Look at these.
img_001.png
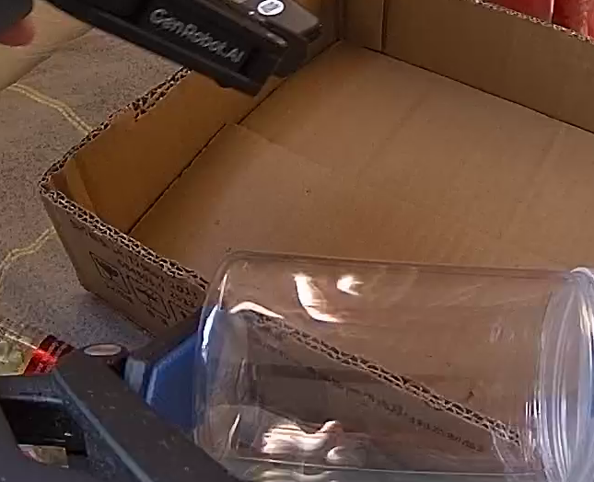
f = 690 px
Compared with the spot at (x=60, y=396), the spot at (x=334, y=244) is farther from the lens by 9.9 inches.
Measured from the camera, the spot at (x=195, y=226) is 14.0 inches away.
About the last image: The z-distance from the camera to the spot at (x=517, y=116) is 15.7 inches.
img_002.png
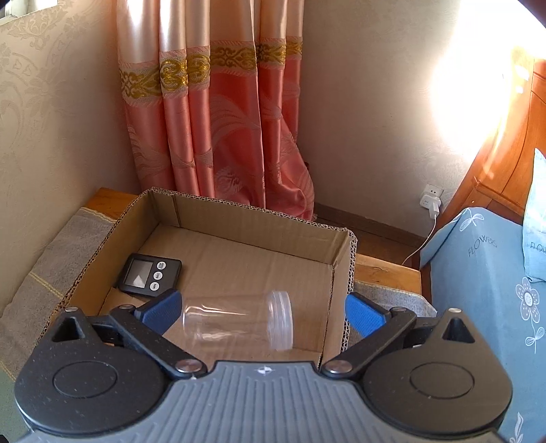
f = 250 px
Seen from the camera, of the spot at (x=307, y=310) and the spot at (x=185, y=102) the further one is the spot at (x=185, y=102).
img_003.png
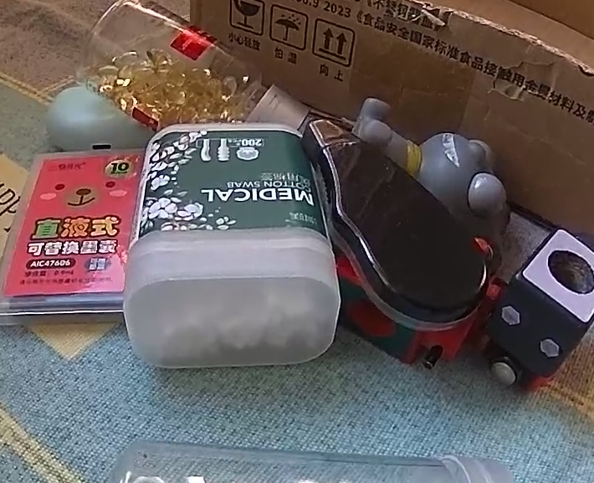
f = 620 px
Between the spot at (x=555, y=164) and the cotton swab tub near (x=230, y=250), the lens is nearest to the cotton swab tub near (x=230, y=250).
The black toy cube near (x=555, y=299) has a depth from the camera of 6.7 inches.
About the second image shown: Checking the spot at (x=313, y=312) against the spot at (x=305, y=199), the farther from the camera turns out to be the spot at (x=305, y=199).
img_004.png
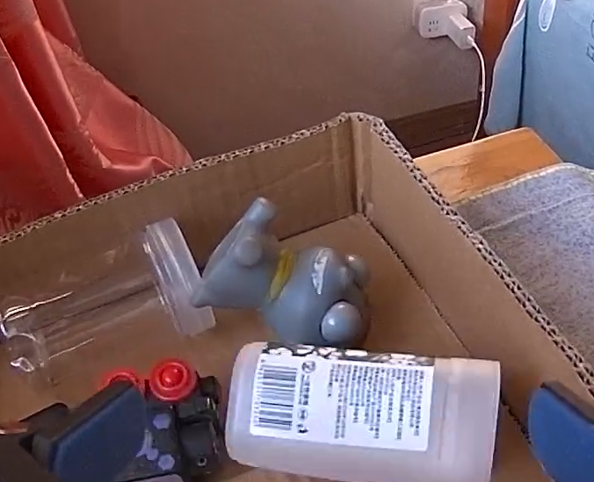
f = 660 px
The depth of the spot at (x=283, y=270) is 10.1 inches.
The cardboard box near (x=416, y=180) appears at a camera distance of 10.6 inches.
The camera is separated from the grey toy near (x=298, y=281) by 10.0 inches.
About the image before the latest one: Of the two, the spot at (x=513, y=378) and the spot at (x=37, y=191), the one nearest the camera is the spot at (x=513, y=378).
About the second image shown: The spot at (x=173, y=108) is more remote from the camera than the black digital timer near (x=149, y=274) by 3.3 inches.
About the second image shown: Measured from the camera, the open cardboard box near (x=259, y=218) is 11.0 inches away.
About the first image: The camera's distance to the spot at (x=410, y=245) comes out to 13.2 inches.
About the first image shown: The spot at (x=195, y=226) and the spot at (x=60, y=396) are 10.6 inches apart.
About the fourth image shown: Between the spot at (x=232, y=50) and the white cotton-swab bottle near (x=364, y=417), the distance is 35.4 inches.
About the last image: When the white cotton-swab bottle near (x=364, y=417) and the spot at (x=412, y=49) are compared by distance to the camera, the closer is the white cotton-swab bottle near (x=364, y=417).
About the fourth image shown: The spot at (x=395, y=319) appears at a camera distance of 11.6 inches.
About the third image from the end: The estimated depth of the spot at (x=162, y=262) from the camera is 10.9 inches.
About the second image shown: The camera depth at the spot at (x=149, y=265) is 10.7 inches.
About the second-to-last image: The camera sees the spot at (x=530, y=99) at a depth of 9.3 inches.
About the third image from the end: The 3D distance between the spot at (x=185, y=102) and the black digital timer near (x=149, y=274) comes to 10.5 inches.
